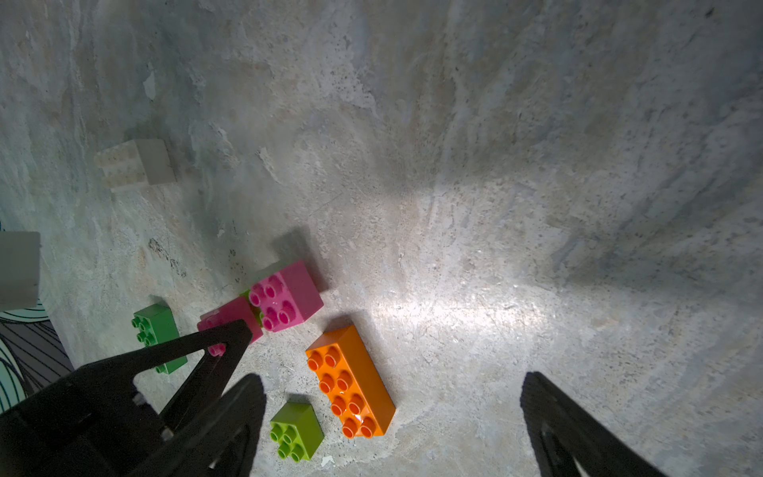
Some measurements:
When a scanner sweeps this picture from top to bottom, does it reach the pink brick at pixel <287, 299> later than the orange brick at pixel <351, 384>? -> No
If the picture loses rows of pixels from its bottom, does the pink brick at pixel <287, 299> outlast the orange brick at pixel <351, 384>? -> Yes
